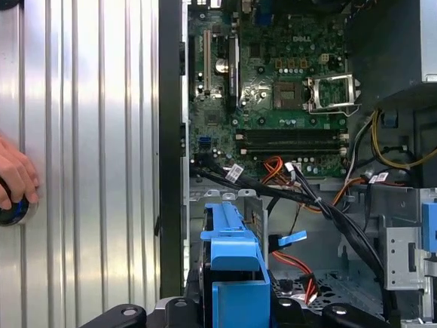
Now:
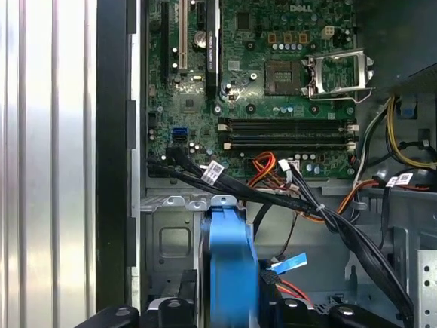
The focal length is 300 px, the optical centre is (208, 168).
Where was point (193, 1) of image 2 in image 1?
[214, 35]
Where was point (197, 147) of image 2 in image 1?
[219, 152]
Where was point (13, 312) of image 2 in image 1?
[69, 287]
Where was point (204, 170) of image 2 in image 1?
[228, 171]
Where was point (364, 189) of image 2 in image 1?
[353, 185]
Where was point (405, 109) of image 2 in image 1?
[388, 120]
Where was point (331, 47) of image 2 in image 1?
[327, 70]
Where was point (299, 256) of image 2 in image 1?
[301, 233]
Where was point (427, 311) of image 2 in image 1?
[393, 271]
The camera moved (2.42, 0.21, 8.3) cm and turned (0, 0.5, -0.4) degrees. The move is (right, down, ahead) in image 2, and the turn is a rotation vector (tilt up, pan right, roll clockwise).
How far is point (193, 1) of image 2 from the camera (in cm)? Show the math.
Same point in image 1: (214, 35)
Lens distortion: small
Without the rotation = (214, 35) rotated by (0, -0.5, 0.4) degrees = (212, 35)
Shift in y = 35 - 1 = 34 px
Pixels from centre = 35 - 168 = -133 px
Depth = (focal length · move down - pixels from centre · move ahead) / shift = (300 · 0.21 - (-133) · 8.3) / 34 = (63 - (-1103.9)) / 34 = 1166.9 / 34 = 34.3 cm
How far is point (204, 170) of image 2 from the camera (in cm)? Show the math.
Same point in image 1: (228, 171)
Lens distortion: small
Without the rotation = (228, 171) rotated by (0, -0.5, 0.4) degrees = (225, 171)
Shift in x = 225 - 204 = 21 px
Pixels from centre = 225 - 208 = 17 px
Depth = (focal length · move right - pixels from centre · move ahead) / shift = (300 · 2.42 - 17 · 8.3) / 21 = (726 - 141.1) / 21 = 584.9 / 21 = 27.9 cm
